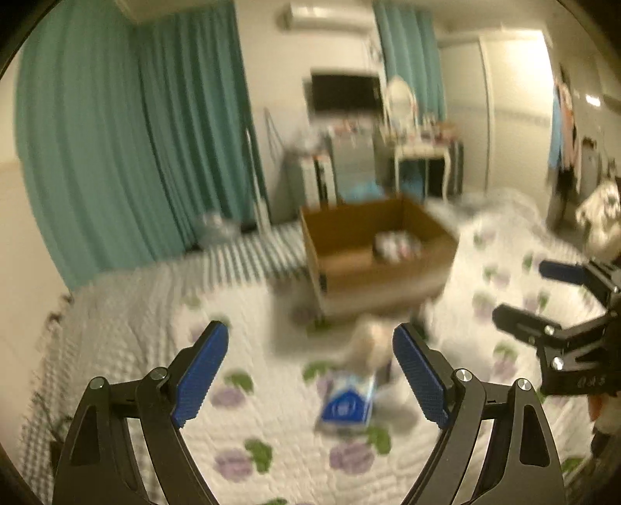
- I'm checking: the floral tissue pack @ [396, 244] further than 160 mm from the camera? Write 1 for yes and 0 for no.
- 1
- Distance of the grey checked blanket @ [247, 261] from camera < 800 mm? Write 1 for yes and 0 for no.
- 1
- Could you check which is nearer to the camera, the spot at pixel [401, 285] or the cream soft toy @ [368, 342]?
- The cream soft toy @ [368, 342].
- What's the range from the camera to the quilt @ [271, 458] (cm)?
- ~19.4 cm.
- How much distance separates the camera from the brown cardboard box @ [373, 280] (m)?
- ~0.287 m.
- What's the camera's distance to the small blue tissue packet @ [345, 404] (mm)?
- ~226 mm.
